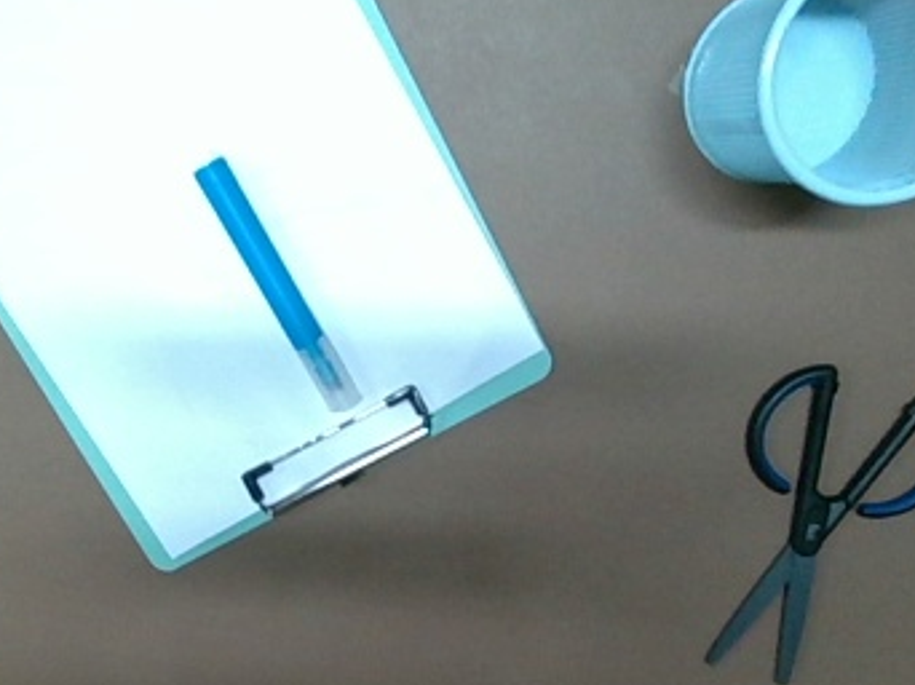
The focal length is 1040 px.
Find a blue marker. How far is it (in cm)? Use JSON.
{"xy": [223, 188], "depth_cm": 46.0}
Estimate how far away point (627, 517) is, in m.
0.51
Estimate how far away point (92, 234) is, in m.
0.48
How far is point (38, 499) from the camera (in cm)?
52.3
